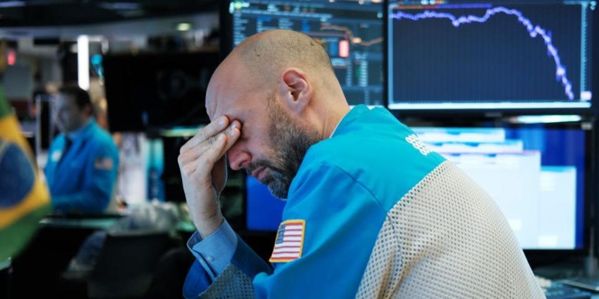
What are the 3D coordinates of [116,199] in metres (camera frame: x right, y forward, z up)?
(-1.28, 4.82, -0.35)

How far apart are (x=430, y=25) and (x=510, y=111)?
0.36 meters

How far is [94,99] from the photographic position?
21.7 feet

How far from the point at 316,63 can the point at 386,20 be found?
3.16 feet

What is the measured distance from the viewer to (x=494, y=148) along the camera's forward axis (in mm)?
2094

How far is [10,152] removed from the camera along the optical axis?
1.78 ft

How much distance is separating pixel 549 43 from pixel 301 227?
1483 mm

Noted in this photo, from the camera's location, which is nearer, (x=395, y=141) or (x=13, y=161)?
(x=13, y=161)

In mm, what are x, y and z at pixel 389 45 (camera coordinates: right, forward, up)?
(279, 2127, 323)

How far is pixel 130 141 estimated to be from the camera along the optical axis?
496 inches

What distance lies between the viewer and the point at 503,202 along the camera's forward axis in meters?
2.10

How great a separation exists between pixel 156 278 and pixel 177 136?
35.2 inches

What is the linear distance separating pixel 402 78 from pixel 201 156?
37.7 inches

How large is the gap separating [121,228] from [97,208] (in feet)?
2.53

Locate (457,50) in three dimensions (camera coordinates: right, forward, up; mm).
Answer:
(487, 2129, 306)

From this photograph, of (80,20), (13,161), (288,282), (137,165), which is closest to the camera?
(13,161)

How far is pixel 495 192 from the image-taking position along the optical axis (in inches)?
82.7

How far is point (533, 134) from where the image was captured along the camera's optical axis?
2113mm

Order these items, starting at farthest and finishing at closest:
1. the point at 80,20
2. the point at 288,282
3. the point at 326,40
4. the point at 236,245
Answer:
the point at 80,20
the point at 326,40
the point at 236,245
the point at 288,282

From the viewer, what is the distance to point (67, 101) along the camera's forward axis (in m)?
4.29

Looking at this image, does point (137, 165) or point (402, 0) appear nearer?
point (402, 0)

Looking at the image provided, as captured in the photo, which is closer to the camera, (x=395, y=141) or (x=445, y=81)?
(x=395, y=141)

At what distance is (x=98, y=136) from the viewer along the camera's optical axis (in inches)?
166
